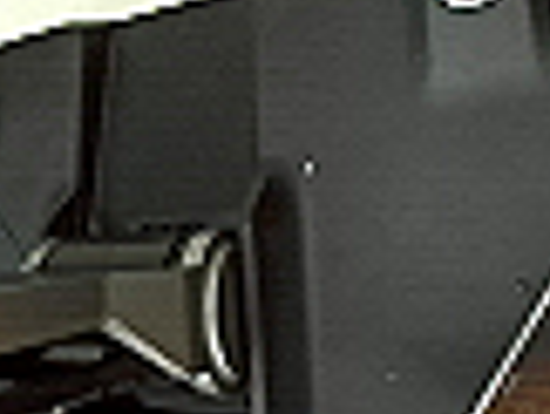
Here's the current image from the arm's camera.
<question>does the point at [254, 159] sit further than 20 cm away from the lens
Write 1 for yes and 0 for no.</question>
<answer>1</answer>
